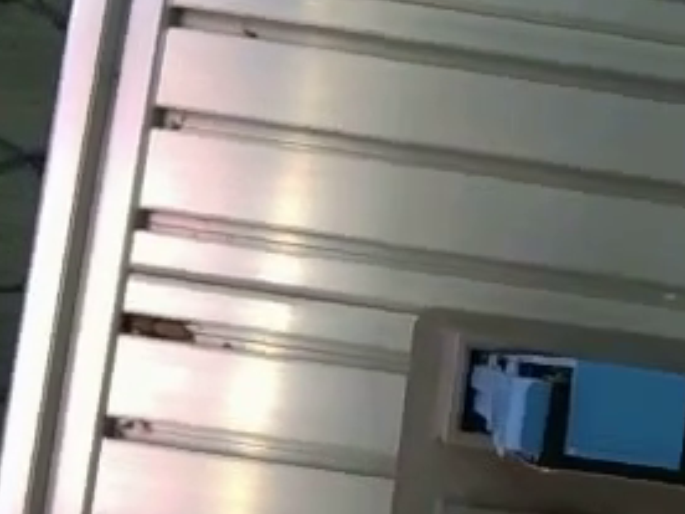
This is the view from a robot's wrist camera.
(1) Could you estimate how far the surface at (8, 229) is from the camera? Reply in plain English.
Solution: Somewhere near 49.1 inches.
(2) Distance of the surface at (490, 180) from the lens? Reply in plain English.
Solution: The depth is 15.0 inches.
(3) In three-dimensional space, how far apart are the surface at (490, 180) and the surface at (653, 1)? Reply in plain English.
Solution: That's roughly 3.8 inches.
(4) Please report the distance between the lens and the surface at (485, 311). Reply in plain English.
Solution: Maybe 14.8 inches.
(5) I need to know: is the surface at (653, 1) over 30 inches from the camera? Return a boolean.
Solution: false
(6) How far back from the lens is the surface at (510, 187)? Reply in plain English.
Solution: Roughly 14.9 inches.
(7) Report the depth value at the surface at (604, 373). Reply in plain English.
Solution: About 8.4 inches.
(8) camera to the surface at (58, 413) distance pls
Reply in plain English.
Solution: It's about 15.3 inches away.
